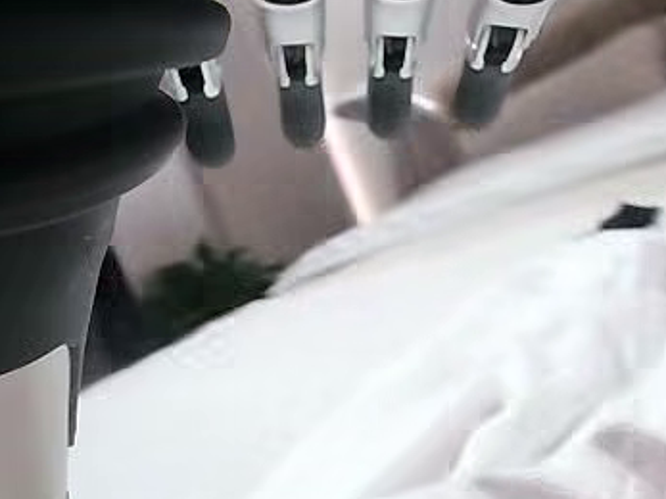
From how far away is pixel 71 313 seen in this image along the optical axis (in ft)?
0.236

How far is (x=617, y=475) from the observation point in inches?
6.35

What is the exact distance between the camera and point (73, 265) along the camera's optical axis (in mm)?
68

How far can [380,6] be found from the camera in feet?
0.502

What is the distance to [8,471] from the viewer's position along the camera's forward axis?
0.241 ft

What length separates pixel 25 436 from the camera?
0.074 meters

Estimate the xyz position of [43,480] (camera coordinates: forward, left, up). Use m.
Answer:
(0.078, 0.037, -0.030)

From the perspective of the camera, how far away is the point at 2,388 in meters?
0.069

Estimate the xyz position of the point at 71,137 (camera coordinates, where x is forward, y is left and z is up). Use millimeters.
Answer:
(57, 25, 11)

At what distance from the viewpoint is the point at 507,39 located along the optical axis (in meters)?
0.151

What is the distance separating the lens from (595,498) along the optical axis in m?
0.159

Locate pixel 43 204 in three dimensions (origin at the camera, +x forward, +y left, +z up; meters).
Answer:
(0.057, 0.027, 0.004)
